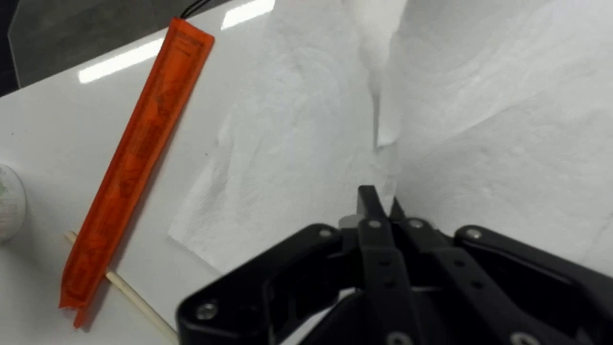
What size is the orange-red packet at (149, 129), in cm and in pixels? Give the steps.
Actual size ≈ 21.7 cm
Edges: (71, 309), (195, 26)
Apparent size = sqrt((195 - 71)^2 + (309 - 26)^2) = 309 px
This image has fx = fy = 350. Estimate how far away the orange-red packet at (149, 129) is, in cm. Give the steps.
Distance from the camera = focal length * actual size / apparent size = 350 * 21.7 / 309 = 24.6 cm
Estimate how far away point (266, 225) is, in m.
0.205
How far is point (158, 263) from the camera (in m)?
0.234
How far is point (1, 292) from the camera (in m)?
0.283
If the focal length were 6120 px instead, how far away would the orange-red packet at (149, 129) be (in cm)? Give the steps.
Distance from the camera = focal length * actual size / apparent size = 6120 * 21.7 / 309 = 429.8 cm
